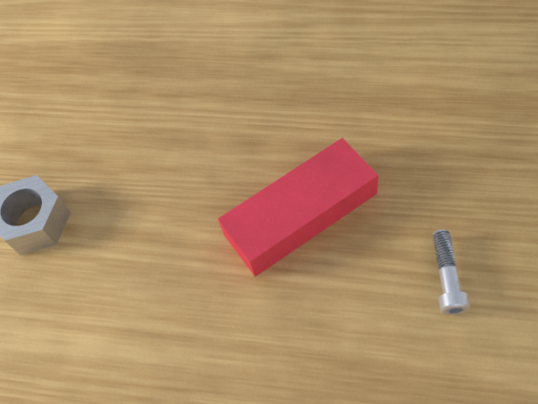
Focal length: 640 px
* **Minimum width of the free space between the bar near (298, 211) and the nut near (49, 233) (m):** 0.08 metres
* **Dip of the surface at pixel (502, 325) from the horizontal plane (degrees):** 0 degrees
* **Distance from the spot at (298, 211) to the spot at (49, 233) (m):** 0.12 metres
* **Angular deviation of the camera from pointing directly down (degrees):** 30 degrees
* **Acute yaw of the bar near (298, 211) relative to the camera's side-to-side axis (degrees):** 34 degrees
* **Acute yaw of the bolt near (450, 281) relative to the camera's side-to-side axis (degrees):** 88 degrees
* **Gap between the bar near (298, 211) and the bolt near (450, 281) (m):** 0.03 metres
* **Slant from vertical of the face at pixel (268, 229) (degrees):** 90 degrees
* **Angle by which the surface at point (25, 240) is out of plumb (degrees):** 0 degrees
